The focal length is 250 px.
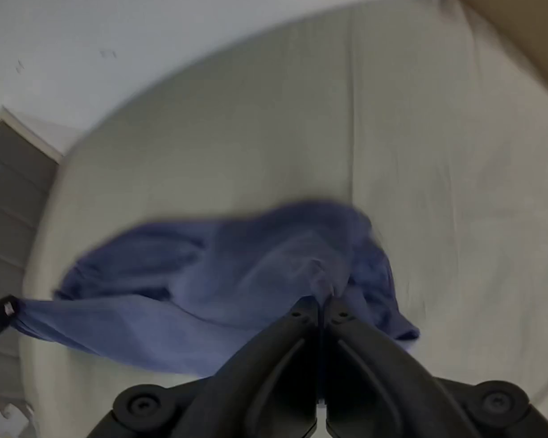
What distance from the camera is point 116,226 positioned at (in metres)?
0.380

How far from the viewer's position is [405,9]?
32.2cm

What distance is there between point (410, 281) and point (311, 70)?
1.042ft

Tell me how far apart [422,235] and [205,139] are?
1.032 feet

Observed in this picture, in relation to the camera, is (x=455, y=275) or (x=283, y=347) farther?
(x=455, y=275)

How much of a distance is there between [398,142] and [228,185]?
0.201 metres

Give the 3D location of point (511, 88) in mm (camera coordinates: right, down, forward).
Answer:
(297, -164, 193)

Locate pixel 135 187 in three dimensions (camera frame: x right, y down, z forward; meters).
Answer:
(-0.236, -0.048, 0.394)

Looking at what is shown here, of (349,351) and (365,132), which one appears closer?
(349,351)

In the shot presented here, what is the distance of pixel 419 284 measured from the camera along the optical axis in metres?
0.182

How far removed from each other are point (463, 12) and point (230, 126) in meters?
0.483

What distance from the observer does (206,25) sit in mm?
499

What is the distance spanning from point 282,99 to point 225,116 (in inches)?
3.69

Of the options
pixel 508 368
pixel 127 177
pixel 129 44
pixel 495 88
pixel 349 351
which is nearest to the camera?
pixel 349 351

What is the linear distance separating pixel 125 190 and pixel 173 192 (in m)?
0.136

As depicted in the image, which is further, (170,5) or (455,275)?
(170,5)

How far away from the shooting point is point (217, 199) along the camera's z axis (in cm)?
30.4

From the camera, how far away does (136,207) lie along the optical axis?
0.371m

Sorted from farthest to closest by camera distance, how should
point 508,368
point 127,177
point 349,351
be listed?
point 127,177 > point 508,368 > point 349,351

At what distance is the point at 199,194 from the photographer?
320mm

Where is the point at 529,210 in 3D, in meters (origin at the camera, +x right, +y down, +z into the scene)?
(0.234, -0.001, 0.153)

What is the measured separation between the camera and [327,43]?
1.147ft

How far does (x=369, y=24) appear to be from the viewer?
334mm
